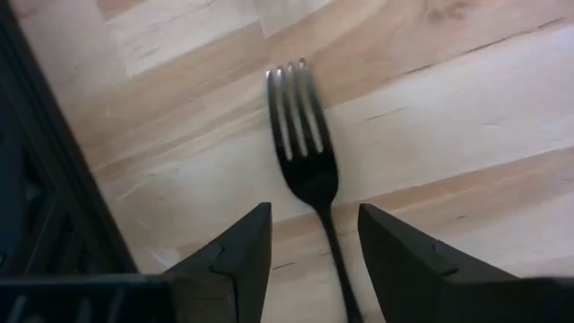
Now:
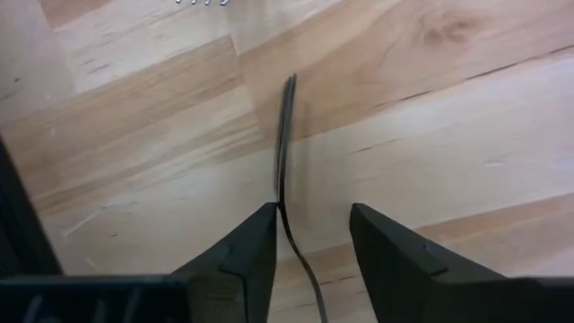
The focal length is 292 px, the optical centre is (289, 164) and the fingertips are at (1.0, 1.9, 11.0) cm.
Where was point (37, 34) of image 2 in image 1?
[91, 27]
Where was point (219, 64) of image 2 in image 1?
[250, 46]
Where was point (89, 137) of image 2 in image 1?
[139, 115]
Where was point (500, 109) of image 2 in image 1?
[493, 76]
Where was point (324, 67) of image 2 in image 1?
[339, 47]
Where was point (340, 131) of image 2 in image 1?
[353, 102]
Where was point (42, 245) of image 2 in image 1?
[102, 208]
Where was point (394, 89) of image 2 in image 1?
[400, 63]
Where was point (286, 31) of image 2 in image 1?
[308, 15]
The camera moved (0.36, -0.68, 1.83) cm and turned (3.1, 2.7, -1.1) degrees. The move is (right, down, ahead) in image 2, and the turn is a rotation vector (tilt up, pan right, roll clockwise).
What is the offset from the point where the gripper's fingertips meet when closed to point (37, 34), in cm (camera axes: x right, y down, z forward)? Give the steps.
Same point in image 1: (91, 27)
Lens distortion: small
Corrected for the turn = (91, 27) rotated by (-3.1, -2.7, 1.1) degrees = (78, 38)
Disparity in x = 78 - 37 = 41 px
Pixels from centre = 78 - 289 = -211 px
Depth = (focal length * move right - pixels from centre * move ahead) / disparity = (292 * 0.36 - (-211) * 1.83) / 41 = (105.12 - (-386.13)) / 41 = 491.25 / 41 = 12.0 cm
Right of the camera ≈ -10.5 cm
Down from the camera ≈ -5.4 cm
From the fingertips = (right, down, depth) - fingertips = (-10.5, -5.4, 12.0) - (1.0, 1.9, 11.0) = (-11.5, -7.3, 1.0) cm
Would closing now pinch that exact spot? no
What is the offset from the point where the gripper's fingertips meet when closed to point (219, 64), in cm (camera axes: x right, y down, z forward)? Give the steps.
Same point in image 1: (250, 46)
Lens distortion: small
Corrected for the turn = (250, 46) rotated by (-3.1, -2.7, 1.1) degrees = (239, 62)
Disparity in x = 239 - 219 = 20 px
Pixels from centre = 239 - 289 = -50 px
Depth = (focal length * move right - pixels from centre * move ahead) / disparity = (292 * 0.36 - (-50) * 1.83) / 20 = (105.12 - (-91.5)) / 20 = 196.62 / 20 = 9.8 cm
Right of the camera = (x - centre x) * depth / focal length = (219 - 289) * 9.8 / 292 = -2.3 cm
Down from the camera = (y - centre y) * depth / focal length = (64 - 164) * 9.8 / 292 = -3.4 cm
From the fingertips = (right, down, depth) - fingertips = (-2.3, -3.4, 9.8) - (1.0, 1.9, 11.0) = (-3.3, -5.3, -1.2) cm
Would closing now pinch that exact spot? no
